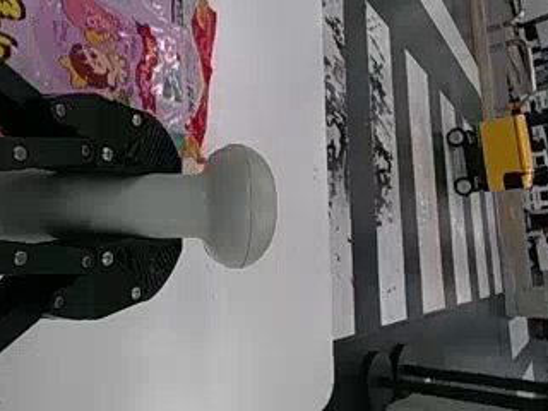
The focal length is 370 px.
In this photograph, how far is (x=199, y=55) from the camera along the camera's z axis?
0.32 m

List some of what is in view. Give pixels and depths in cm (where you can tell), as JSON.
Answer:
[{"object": "pink bag", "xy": [119, 52], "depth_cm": 24.9}, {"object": "scanner", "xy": [242, 206]}]

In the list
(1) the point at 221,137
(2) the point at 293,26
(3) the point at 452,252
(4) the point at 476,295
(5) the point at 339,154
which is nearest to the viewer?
(1) the point at 221,137

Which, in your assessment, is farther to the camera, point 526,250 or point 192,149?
point 526,250

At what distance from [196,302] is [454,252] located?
12.271ft

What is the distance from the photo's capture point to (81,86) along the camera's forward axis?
22.9cm

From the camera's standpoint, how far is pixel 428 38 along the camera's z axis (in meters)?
3.78

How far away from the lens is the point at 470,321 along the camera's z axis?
12.175 ft

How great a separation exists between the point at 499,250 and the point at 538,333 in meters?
3.62

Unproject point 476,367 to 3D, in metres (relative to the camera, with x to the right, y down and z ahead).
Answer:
(2.102, 1.681, 3.701)

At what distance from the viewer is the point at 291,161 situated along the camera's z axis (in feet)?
1.59

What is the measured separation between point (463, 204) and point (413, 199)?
153.9 centimetres

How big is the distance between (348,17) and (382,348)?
208.8 centimetres

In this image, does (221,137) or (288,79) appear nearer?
(221,137)

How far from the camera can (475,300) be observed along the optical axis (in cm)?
396.8

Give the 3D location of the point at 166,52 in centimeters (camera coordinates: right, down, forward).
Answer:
(-7.8, -11.2, 27.7)

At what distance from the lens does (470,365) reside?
353.1 centimetres

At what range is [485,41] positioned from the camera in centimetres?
617.4
